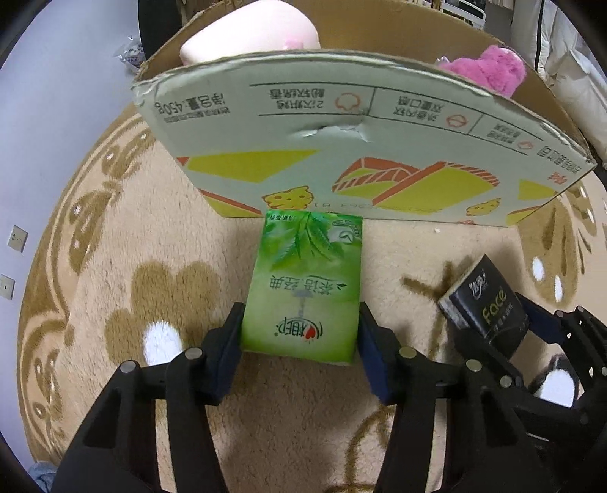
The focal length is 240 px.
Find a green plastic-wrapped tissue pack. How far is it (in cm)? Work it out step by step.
Pixel: (303, 289)
Edges: (251, 279), (359, 291)
Size in the image = sqrt((359 - 251)**2 + (291 - 279)**2) = 109 px
Physical size ~ 5.1 cm
Depth = focal length * physical size / size in the image = 240 * 5.1 / 109 = 11.2 cm
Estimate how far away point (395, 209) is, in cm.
13.2
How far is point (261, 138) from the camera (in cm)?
7.9
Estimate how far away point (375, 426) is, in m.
0.11
